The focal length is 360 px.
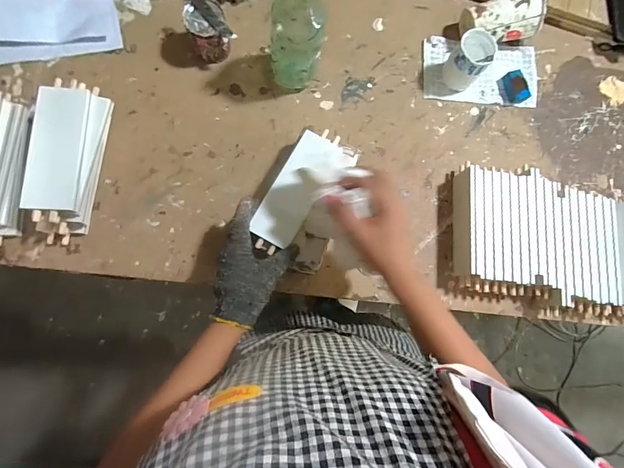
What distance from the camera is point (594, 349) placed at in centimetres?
147.9

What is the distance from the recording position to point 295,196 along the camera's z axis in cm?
51.7

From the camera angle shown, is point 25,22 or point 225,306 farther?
point 25,22

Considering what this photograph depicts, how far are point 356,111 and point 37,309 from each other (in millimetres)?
1356

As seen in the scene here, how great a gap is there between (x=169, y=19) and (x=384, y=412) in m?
0.695

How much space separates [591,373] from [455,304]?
4.504 ft

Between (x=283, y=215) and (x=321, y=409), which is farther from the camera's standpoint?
(x=283, y=215)

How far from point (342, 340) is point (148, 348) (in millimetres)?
1209

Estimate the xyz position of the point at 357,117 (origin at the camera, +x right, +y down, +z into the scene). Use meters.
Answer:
(0.083, -0.210, 0.646)

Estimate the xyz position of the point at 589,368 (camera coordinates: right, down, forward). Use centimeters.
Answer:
(119.7, 57.8, 147.8)

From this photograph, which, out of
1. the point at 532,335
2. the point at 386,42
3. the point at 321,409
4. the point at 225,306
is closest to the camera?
the point at 321,409

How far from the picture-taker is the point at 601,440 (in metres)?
1.497

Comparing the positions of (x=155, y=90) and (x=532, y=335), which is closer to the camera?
(x=155, y=90)

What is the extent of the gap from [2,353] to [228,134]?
1.362 metres

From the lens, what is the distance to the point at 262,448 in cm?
22.9

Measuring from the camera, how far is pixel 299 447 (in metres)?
0.230

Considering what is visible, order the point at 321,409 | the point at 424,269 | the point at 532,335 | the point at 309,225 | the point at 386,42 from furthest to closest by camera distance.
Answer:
the point at 532,335
the point at 386,42
the point at 424,269
the point at 309,225
the point at 321,409

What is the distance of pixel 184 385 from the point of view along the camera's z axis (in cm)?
44.4

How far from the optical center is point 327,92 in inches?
25.51

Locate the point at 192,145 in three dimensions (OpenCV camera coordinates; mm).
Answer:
(-196, -146, 612)

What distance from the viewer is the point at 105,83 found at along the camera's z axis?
0.617 m

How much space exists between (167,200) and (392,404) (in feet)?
1.559

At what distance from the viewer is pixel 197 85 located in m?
0.631
